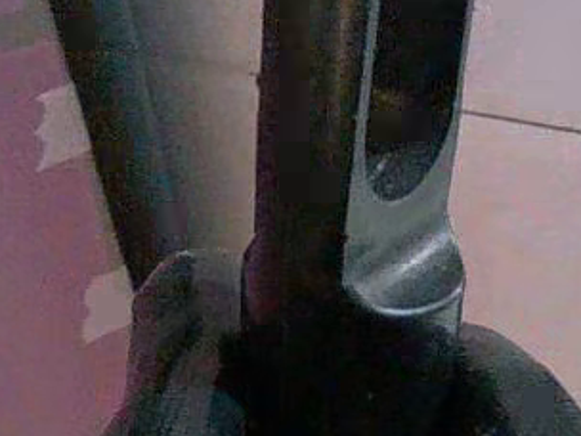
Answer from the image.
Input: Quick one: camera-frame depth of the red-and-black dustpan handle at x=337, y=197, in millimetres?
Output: 64
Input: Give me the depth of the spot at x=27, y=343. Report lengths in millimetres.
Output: 390
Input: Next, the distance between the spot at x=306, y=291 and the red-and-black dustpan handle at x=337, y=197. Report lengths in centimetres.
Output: 0.9
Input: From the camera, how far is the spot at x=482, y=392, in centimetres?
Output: 7.3
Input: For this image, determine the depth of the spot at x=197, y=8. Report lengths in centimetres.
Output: 43.6
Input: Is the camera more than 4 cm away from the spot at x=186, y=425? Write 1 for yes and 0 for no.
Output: 1
